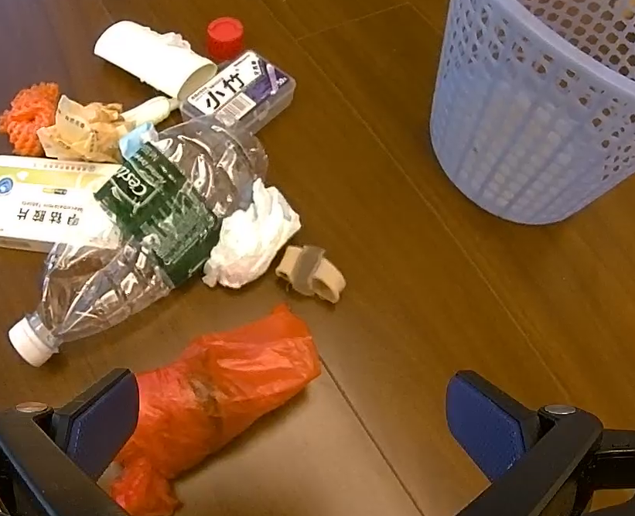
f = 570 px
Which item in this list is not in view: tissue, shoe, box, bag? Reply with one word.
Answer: Shoe
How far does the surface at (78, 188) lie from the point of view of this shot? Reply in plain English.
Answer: The camera is separated from the surface at (78, 188) by 0.386 m.
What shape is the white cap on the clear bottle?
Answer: Short and round
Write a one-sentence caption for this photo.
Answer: A robot gripper faces scattered litter on a wooden floor beside a pale purple basket.
